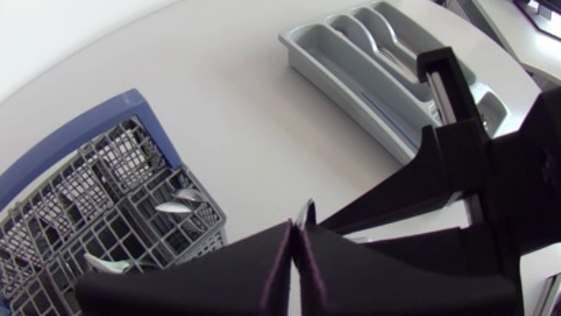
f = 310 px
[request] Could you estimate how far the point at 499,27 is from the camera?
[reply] About 717 millimeters from the camera.
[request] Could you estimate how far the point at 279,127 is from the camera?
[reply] About 432 millimeters from the camera.
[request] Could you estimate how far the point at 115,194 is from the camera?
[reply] About 238 millimeters from the camera.
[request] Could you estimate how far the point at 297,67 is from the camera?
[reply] About 482 millimeters from the camera.
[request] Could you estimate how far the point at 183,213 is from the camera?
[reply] About 224 millimeters from the camera.
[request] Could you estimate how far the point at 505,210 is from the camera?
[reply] About 97 millimeters from the camera.
